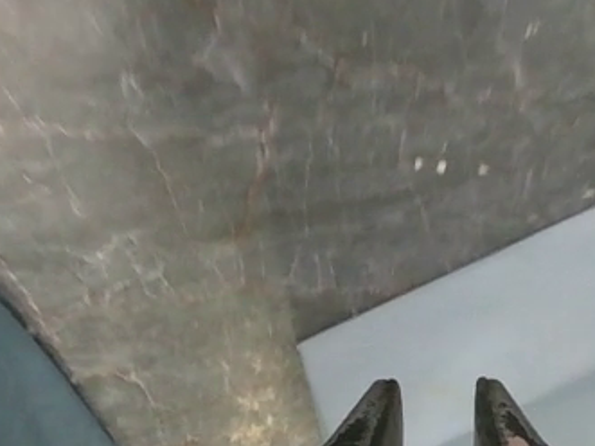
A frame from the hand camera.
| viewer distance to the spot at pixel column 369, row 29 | 199 mm |
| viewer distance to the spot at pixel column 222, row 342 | 241 mm |
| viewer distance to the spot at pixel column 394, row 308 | 246 mm |
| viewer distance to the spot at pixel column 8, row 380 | 211 mm |
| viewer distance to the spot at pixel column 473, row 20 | 203 mm |
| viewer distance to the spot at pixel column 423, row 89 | 211 mm |
